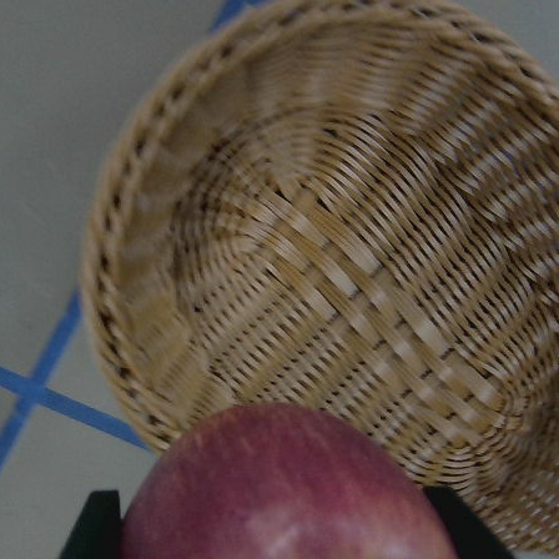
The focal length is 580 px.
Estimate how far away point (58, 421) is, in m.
0.315
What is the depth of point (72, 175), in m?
0.294
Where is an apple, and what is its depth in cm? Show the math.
Position in the image: (271, 502)
Edge pixels: (132, 500), (427, 500)
Size in the image = 427 − 132 = 295 px
Physical size ≈ 6.8 cm
Depth = focal length × physical size ÷ size in the image = 580 × 6.8 ÷ 295 = 13.4 cm
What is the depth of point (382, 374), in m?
0.328
